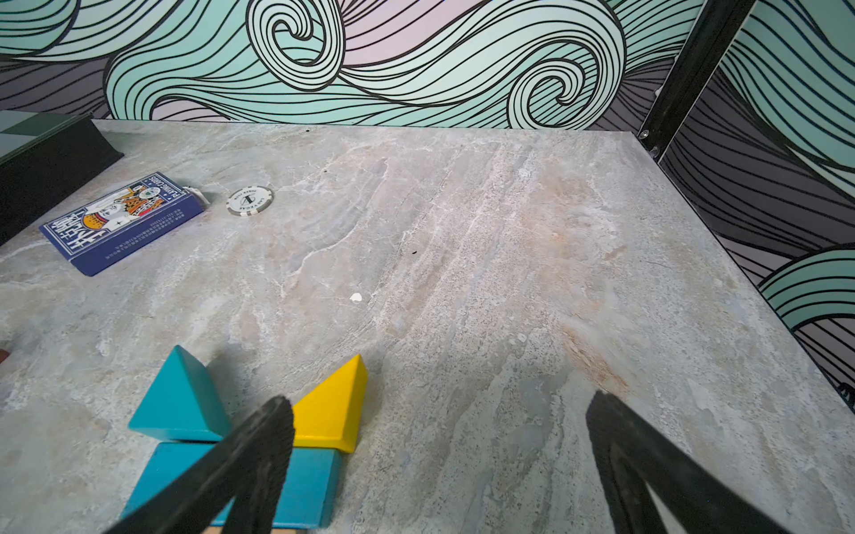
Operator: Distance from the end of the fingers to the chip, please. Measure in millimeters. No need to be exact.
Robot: 288 mm
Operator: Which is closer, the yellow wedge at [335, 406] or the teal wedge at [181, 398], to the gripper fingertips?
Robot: The yellow wedge
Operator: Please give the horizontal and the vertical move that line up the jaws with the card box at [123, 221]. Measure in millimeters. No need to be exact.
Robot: 255 mm left; 7 mm up
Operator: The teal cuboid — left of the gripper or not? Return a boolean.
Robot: True
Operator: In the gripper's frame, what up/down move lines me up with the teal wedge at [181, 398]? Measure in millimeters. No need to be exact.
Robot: 35 mm down
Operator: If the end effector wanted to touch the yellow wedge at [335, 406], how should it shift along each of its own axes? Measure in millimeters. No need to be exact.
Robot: 52 mm left; 41 mm down; 44 mm forward
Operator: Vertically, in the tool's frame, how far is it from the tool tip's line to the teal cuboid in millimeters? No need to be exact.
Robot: 59 mm down
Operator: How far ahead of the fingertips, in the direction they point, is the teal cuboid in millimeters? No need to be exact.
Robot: 18 mm
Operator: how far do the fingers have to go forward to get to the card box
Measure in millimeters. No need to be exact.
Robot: 167 mm
